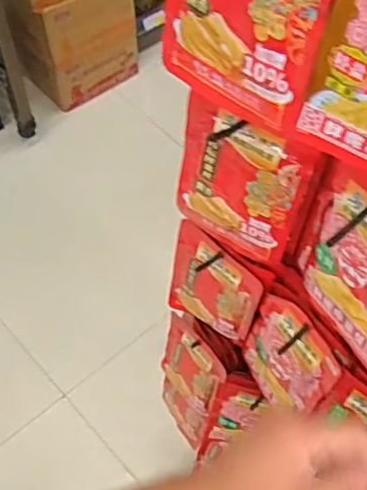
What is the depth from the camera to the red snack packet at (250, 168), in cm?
49.0
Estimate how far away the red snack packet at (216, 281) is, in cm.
63.6
